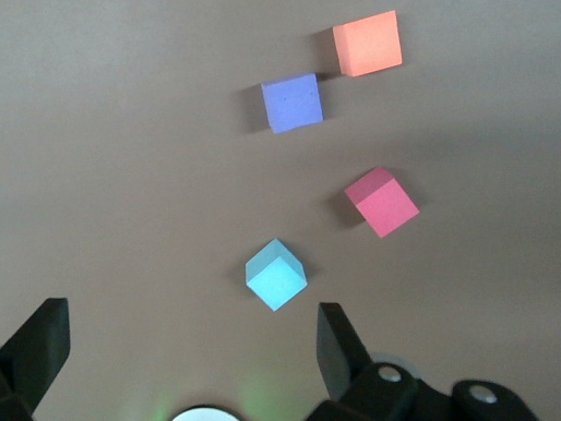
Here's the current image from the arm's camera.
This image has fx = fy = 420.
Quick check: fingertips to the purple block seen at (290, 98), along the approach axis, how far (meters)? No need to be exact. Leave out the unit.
0.36
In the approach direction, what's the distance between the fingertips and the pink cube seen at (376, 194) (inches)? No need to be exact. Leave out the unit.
15
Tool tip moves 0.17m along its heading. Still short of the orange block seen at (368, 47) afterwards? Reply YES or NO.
YES
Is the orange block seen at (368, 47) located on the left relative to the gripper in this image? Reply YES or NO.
NO
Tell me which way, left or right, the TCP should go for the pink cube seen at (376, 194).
right
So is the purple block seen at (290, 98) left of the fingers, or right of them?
right
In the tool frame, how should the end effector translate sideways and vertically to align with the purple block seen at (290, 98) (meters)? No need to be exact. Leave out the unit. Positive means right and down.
(0.09, -0.11)
